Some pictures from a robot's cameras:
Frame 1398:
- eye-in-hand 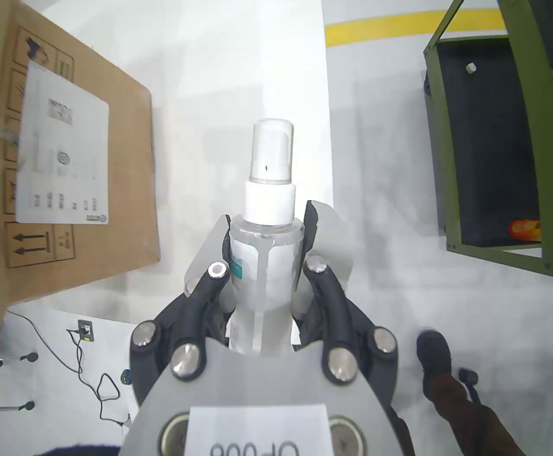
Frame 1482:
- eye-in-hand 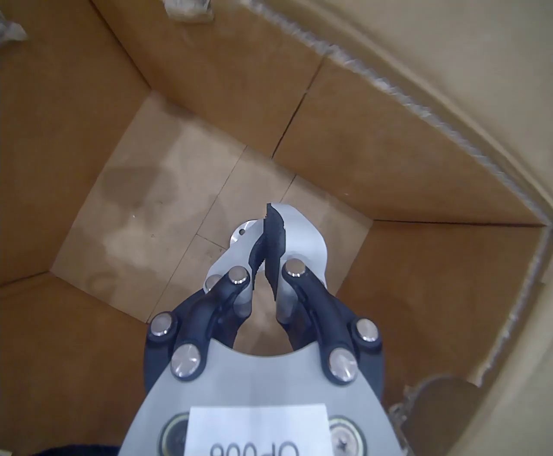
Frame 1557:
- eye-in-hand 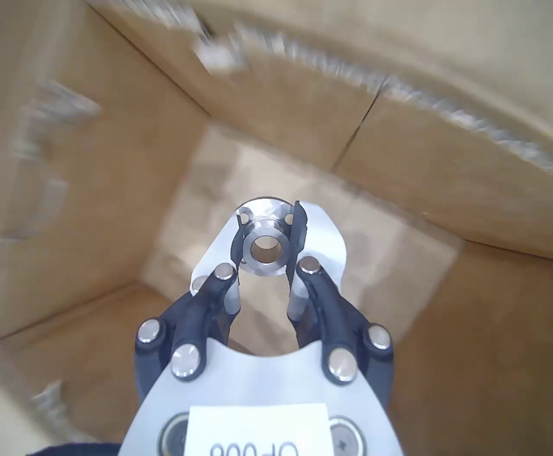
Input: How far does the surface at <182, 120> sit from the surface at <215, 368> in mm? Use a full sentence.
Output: The real-world distance between the surface at <215, 368> and the surface at <182, 120> is approximately 204mm.
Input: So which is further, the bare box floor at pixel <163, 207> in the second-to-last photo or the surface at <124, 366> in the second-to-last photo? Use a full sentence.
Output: Of the bare box floor at pixel <163, 207> in the second-to-last photo and the surface at <124, 366> in the second-to-last photo, the more distant from the viewpoint is the bare box floor at pixel <163, 207> in the second-to-last photo.
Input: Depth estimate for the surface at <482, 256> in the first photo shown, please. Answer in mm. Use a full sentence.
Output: Along the camera's viewing axis, the surface at <482, 256> in the first photo shown is 483mm out.
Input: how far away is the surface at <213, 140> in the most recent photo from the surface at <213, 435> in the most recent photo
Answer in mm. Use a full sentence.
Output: The 3D distance between the surface at <213, 435> in the most recent photo and the surface at <213, 140> in the most recent photo comes to 240mm.
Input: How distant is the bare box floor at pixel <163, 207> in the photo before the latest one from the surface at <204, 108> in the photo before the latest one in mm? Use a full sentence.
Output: The estimated distance from the bare box floor at pixel <163, 207> in the photo before the latest one to the surface at <204, 108> in the photo before the latest one is 107mm.
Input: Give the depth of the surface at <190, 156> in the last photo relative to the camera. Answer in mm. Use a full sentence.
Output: The z-distance from the camera to the surface at <190, 156> in the last photo is 231mm.
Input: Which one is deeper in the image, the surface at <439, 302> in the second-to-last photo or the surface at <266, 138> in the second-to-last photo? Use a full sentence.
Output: Between the surface at <439, 302> in the second-to-last photo and the surface at <266, 138> in the second-to-last photo, the one that lies farther from the camera is the surface at <266, 138> in the second-to-last photo.
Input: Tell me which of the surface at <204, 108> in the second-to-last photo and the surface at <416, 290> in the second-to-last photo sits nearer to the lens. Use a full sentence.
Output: Between the surface at <204, 108> in the second-to-last photo and the surface at <416, 290> in the second-to-last photo, the one more in the foreground is the surface at <416, 290> in the second-to-last photo.
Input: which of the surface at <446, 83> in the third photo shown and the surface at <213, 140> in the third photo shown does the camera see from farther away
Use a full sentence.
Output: Of the pair the surface at <446, 83> in the third photo shown and the surface at <213, 140> in the third photo shown, the one farther out is the surface at <213, 140> in the third photo shown.
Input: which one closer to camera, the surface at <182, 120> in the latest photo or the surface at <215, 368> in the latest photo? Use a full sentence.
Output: The nearer to the camera, of the surface at <182, 120> in the latest photo and the surface at <215, 368> in the latest photo, is the surface at <215, 368> in the latest photo.
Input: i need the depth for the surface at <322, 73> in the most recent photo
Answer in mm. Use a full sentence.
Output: The surface at <322, 73> in the most recent photo lies at roughly 68mm from the camera.
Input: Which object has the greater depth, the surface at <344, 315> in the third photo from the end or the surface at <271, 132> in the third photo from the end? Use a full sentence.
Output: Of the surface at <344, 315> in the third photo from the end and the surface at <271, 132> in the third photo from the end, the one with the larger depth is the surface at <271, 132> in the third photo from the end.
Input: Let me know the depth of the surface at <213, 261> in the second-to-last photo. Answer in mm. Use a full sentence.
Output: Seen from the camera, the surface at <213, 261> in the second-to-last photo lies at a depth of 226mm.
